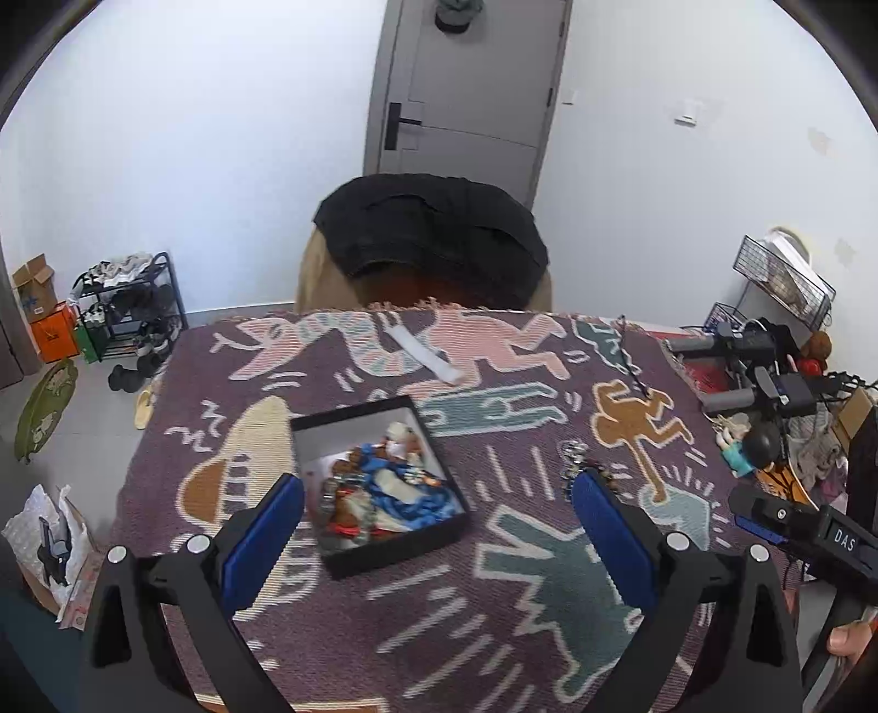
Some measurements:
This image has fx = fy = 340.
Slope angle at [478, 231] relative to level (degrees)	54
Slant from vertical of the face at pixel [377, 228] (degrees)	56
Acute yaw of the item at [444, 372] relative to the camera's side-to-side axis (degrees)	47
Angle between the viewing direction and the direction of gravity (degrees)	52
